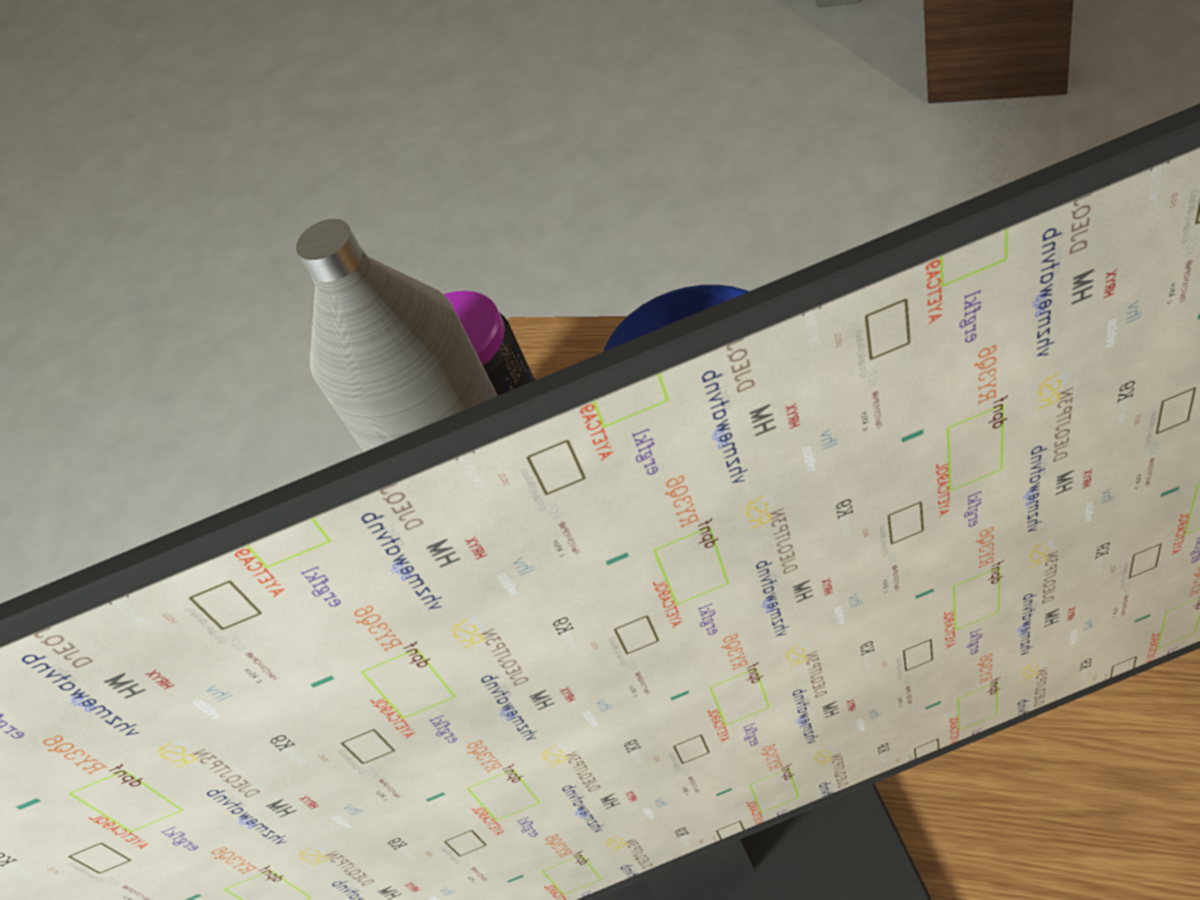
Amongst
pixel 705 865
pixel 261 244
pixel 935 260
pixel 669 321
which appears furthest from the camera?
pixel 261 244

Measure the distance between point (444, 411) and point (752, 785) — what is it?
0.266 meters

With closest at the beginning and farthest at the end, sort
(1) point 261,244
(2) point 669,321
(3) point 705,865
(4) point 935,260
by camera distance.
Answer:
(4) point 935,260 → (3) point 705,865 → (2) point 669,321 → (1) point 261,244

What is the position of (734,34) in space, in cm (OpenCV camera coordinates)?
(24.4, -75.4, 216.8)

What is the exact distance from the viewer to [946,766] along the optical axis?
2.257 feet

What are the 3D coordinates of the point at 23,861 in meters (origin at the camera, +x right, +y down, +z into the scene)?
(-0.202, 0.144, 0.418)

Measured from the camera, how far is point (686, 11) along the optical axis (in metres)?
2.248

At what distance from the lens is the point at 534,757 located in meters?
0.475

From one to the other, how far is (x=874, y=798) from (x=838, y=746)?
0.466ft

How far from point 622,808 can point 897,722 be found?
135 mm

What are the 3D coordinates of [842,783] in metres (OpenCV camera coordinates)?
(0.120, 0.165, 0.590)

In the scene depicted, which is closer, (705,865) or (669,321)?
(705,865)

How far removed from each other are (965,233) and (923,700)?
283 mm

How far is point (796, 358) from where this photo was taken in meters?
0.347

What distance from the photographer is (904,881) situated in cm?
64.7

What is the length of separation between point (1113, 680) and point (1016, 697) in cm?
6.1

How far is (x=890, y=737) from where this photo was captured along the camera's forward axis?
1.860 ft

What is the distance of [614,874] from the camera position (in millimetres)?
587

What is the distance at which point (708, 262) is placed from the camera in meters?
1.839

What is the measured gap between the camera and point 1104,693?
0.690 meters

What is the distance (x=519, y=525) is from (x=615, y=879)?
0.299 metres
